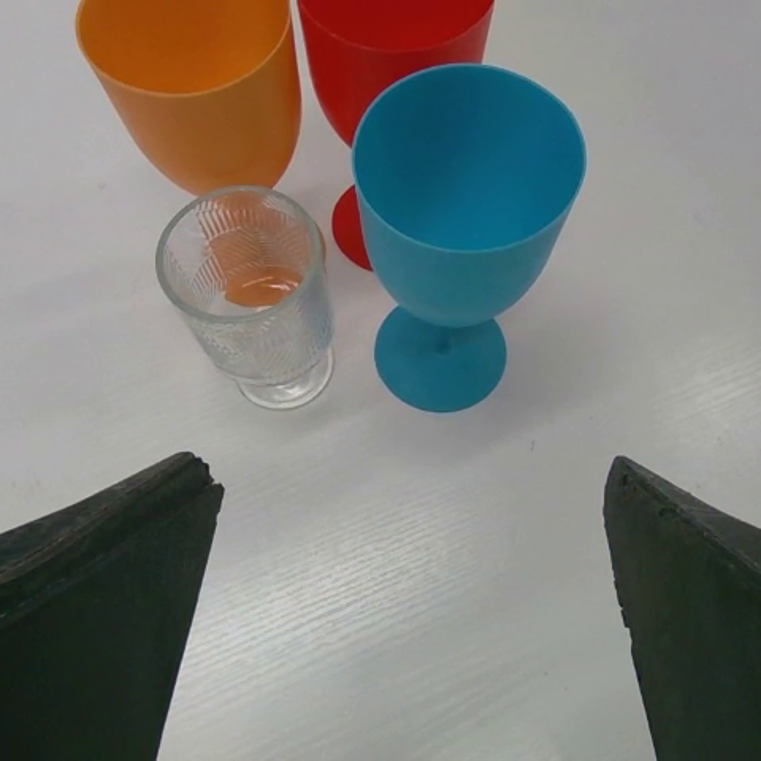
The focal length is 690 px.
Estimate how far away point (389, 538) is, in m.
0.353
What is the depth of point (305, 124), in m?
0.457
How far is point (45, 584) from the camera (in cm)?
8.5
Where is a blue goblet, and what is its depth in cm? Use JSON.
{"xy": [466, 143], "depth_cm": 28.3}
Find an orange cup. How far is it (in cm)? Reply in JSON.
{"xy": [192, 59], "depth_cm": 30.5}
